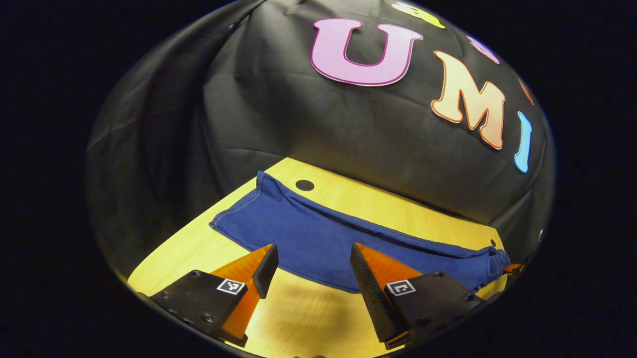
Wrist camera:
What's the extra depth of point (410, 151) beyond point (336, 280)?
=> 13.9 centimeters behind.
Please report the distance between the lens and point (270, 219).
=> 32.2 centimeters from the camera.
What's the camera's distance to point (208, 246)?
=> It's roughly 23.1 centimeters from the lens.
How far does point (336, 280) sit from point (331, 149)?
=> About 39.3 centimeters apart.
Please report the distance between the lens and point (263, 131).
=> Maybe 54.6 centimeters.
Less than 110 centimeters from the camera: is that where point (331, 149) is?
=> Yes
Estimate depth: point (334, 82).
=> It's roughly 35.4 centimeters from the lens.
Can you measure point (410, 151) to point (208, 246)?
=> Somewhere around 52.7 centimeters.
